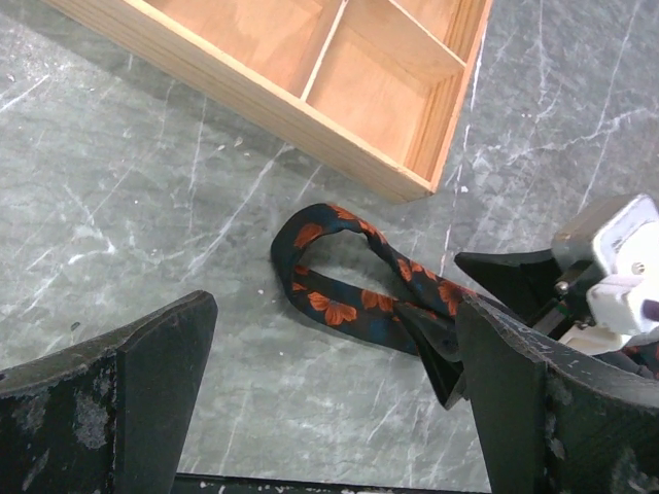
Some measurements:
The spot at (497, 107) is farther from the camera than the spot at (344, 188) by three inches.
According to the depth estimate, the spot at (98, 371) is three inches from the camera.
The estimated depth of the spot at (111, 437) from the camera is four inches.
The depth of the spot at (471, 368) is five inches.
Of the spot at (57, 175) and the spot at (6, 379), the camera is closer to the spot at (6, 379).
